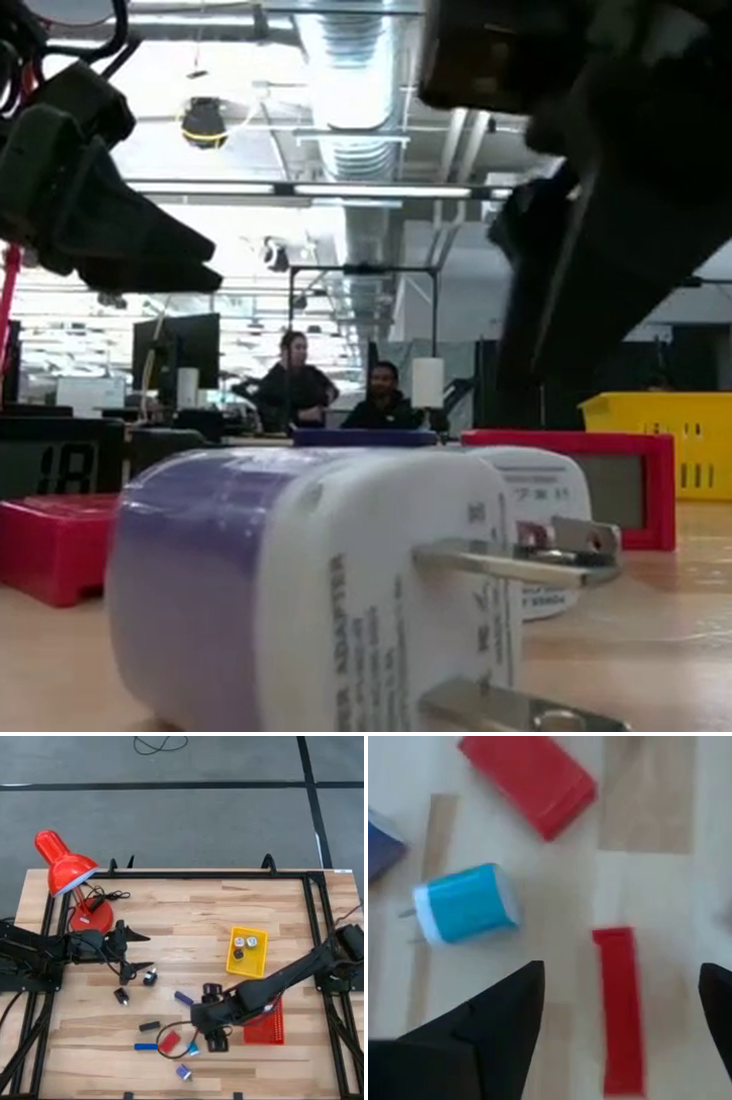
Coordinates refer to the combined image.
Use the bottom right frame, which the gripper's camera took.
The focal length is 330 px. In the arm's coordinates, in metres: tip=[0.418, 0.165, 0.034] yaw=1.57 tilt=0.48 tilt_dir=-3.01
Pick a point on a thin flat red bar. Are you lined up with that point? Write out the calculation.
Thin flat red bar: at (617, 1004)
Going straight down, the gripper lands at: (624, 974)
Gap right in the picture: about -0.003 m
Gap up in the picture: about -0.011 m
Picture right, in the arm's axes = (cos(yaw), sin(yaw)) = (cos(1.57), sin(1.57)) = (0.001, 1.000)
Picture up, in the arm's axes = (-sin(yaw), cos(yaw)) = (-1.000, 0.001)
Move = gap right * picture right + gap up * picture up = -0.003 * (0.001, 1.000) + (-0.011) * (-1.000, 0.001) = (0.011, -0.003) m
Target = tip + move = (0.418, 0.165) + (0.011, -0.003) = (0.429, 0.162) m
Distance to move = sqrt(0.011^2 + (-0.003)^2) = 0.011 m
Lined up (within 0.02 m)? 0.011 < 0.02, so yes
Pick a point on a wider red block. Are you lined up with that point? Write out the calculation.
Wider red block: at (530, 781)
Going straight down, the gripper lands at: (624, 974)
Gap right in the picture: about -0.041 m
Gap up in the picture: about 0.083 m
Picture right, in the arm's axes = (cos(yaw), sin(yaw)) = (cos(1.57), sin(1.57)) = (0.001, 1.000)
Picture up, in the arm's axes = (-sin(yaw), cos(yaw)) = (-1.000, 0.001)
Move = gap right * picture right + gap up * picture up = -0.041 * (0.001, 1.000) + 0.083 * (-1.000, 0.001) = (-0.083, -0.041) m
Target = tip + move = (0.418, 0.165) + (-0.083, -0.041) = (0.335, 0.124) m
Distance to move = sqrt((-0.083)^2 + (-0.041)^2) = 0.093 m
Lined up (within 0.02 m)? 0.093 >= 0.02, so no
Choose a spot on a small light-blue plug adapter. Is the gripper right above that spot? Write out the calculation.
Small light-blue plug adapter: at (461, 902)
Going straight down, the gripper lands at: (624, 974)
Gap right in the picture: about -0.064 m
Gap up in the picture: about 0.027 m
Picture right, in the arm's axes = (cos(yaw), sin(yaw)) = (cos(1.57), sin(1.57)) = (0.001, 1.000)
Picture up, in the arm's axes = (-sin(yaw), cos(yaw)) = (-1.000, 0.001)
Move = gap right * picture right + gap up * picture up = -0.064 * (0.001, 1.000) + 0.027 * (-1.000, 0.001) = (-0.027, -0.064) m
Target = tip + move = (0.418, 0.165) + (-0.027, -0.064) = (0.391, 0.101) m
Distance to move = sqrt((-0.027)^2 + (-0.064)^2) = 0.069 m
Lined up (within 0.02 m)? 0.069 >= 0.02, so no
